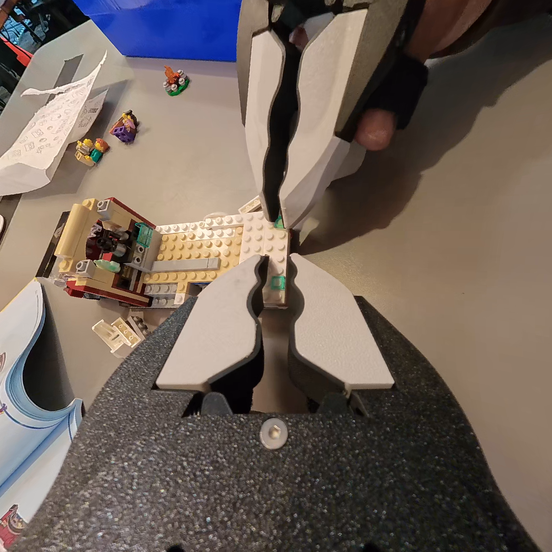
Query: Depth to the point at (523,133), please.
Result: 14.6 cm, roughly.
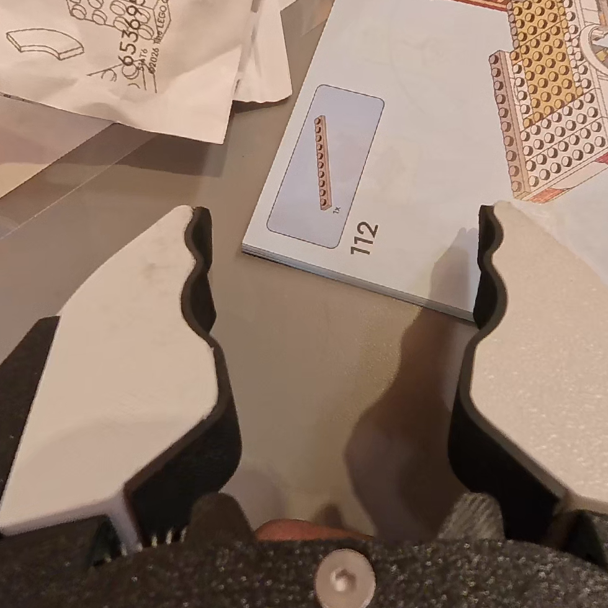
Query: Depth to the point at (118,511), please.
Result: 6.6 cm, roughly.
